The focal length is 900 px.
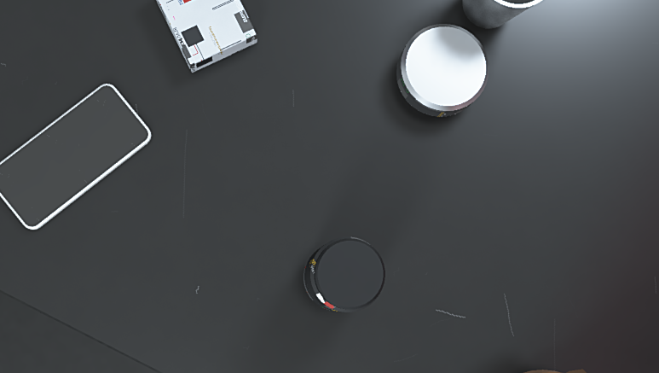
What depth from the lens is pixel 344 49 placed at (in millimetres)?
885

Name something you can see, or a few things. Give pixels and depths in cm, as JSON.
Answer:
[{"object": "phone", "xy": [69, 156], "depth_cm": 83.9}, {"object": "box", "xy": [205, 19], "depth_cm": 84.7}, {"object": "can", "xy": [442, 70], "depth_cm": 85.5}, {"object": "jar", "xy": [344, 275], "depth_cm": 73.9}]

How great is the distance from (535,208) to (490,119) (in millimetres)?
98

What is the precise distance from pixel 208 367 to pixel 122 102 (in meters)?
0.261

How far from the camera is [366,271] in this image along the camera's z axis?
2.430 ft

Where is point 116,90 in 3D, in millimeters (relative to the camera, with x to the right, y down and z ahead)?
(-202, -90, 852)

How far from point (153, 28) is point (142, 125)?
97mm

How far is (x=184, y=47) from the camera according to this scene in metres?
0.841

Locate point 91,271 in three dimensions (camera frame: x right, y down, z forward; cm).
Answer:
(-22.1, 7.8, 83.6)

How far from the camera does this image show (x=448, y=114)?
87.4 cm

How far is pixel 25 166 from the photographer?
835 mm

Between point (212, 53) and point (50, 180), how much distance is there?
0.191m

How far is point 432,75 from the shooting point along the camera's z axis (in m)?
0.853

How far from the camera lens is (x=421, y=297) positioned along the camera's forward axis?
2.826 ft

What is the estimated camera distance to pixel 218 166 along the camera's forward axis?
85.9 centimetres
